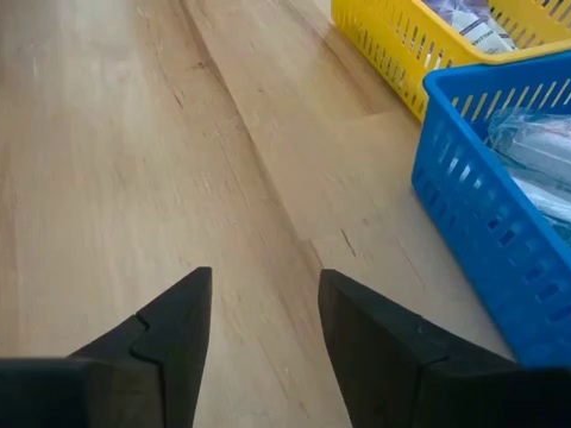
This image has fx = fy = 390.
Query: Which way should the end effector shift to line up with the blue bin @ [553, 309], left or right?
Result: Right.
